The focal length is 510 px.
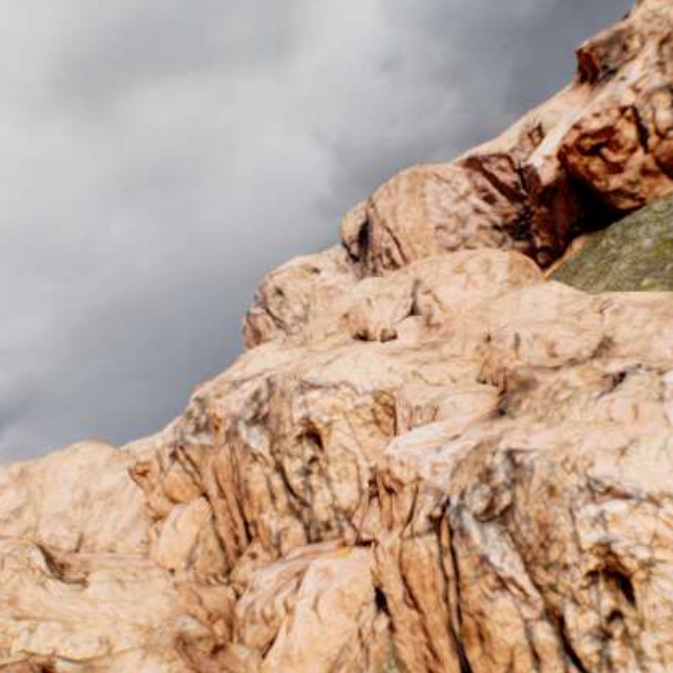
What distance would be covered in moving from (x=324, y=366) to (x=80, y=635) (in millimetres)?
22035

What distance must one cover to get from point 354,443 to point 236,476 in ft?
39.0

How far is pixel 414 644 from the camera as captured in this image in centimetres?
2078

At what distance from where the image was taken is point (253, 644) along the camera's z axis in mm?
28244

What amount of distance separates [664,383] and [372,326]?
3692cm

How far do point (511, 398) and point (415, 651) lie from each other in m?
14.0

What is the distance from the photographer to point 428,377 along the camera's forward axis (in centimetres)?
3854

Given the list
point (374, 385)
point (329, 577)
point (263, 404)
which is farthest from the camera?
point (263, 404)

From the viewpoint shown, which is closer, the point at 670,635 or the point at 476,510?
the point at 670,635

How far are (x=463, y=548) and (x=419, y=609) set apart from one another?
418cm

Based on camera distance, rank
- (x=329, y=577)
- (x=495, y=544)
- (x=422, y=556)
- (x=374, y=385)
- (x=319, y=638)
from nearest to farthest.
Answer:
(x=495, y=544) → (x=422, y=556) → (x=319, y=638) → (x=329, y=577) → (x=374, y=385)

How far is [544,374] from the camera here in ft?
94.0

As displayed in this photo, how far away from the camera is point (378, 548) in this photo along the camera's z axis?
23232 mm

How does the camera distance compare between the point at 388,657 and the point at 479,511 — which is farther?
the point at 388,657

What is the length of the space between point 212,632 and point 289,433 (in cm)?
1477

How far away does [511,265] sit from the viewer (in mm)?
49928

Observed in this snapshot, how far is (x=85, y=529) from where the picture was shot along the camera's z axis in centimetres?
6190

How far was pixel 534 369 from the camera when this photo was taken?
29.5 metres

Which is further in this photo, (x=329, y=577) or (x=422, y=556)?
(x=329, y=577)

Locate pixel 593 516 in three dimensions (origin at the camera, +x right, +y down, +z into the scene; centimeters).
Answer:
(827, 577, 1570)

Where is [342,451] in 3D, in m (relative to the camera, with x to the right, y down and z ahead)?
(0.63, 8.31, 38.13)

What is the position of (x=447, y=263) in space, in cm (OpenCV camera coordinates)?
(1242, -807, 5499)

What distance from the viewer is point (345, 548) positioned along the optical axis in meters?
29.7
